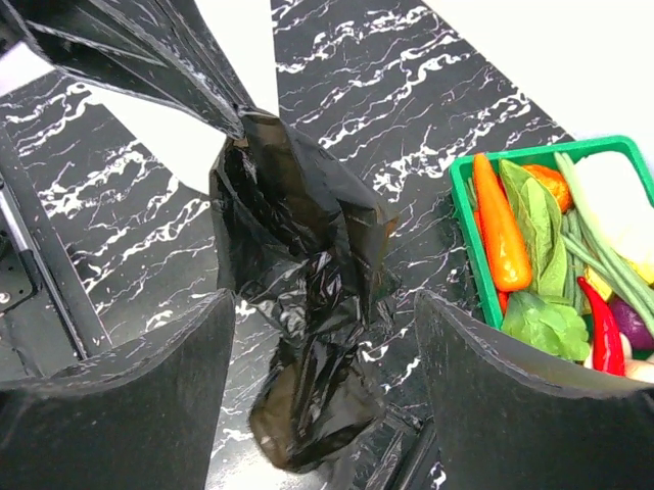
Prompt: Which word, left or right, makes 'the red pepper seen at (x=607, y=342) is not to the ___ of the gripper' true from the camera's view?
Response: left

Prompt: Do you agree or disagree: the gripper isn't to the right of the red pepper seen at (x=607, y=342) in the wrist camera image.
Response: agree

